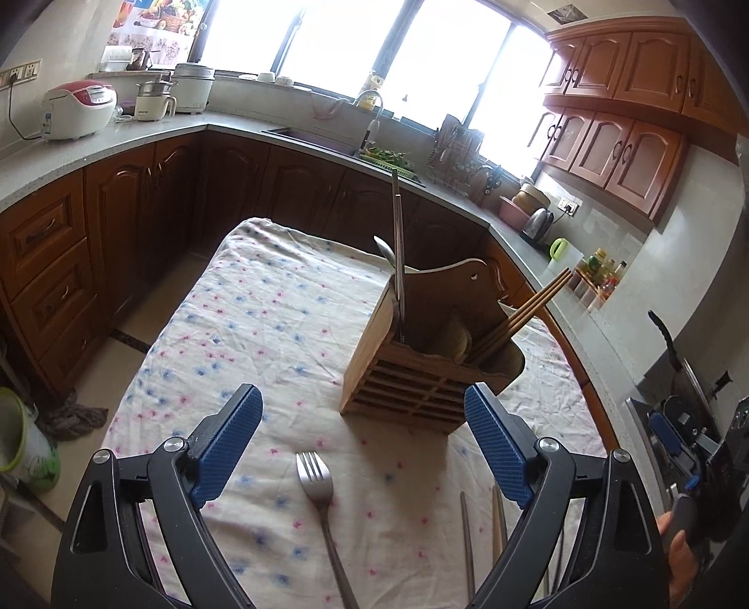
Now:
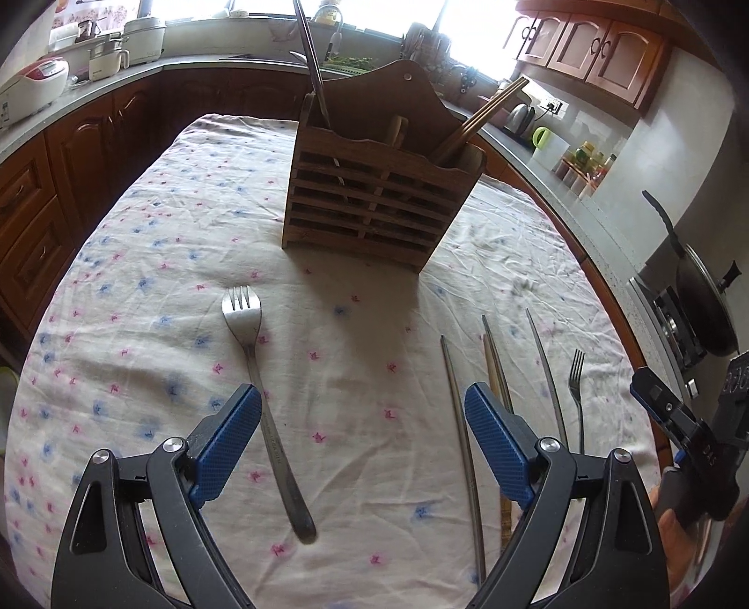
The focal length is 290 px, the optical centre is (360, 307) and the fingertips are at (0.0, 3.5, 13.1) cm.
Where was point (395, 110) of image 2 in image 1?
[455, 302]
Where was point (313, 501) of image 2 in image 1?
out of view
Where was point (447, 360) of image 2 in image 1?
[464, 510]
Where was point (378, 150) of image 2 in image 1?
[443, 364]
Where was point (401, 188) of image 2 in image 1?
[452, 388]
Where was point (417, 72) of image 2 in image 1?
[482, 272]
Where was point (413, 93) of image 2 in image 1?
[474, 291]
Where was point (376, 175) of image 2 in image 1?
[434, 380]
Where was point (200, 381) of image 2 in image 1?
[284, 534]
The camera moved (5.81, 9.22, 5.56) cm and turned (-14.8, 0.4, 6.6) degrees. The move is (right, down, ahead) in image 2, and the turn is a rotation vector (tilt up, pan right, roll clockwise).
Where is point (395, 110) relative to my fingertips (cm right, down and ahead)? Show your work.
Match in image 1: (455, 302)
Lens distortion: too large to triangulate
Depth: about 21.0 cm
Right of the camera: about 3.1 cm
Down from the camera: about -17.3 cm
From the fingertips = (right, down, depth) - fingertips = (3.1, -17.3, 21.0) - (0.0, 3.5, 13.1) = (3.1, -20.8, 7.9) cm
If I closed now, would that point be between the fingertips? no
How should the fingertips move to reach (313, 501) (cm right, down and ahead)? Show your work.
Match in image 1: out of view, so can't triangulate
Depth: about 13.9 cm
Right of the camera: about -2.7 cm
Down from the camera: about 11.2 cm
From the fingertips = (right, down, depth) - fingertips = (-2.7, 11.2, 13.9) - (0.0, 3.5, 13.1) = (-2.7, 7.7, 0.8) cm
If I closed now, would that point be between the fingertips? no
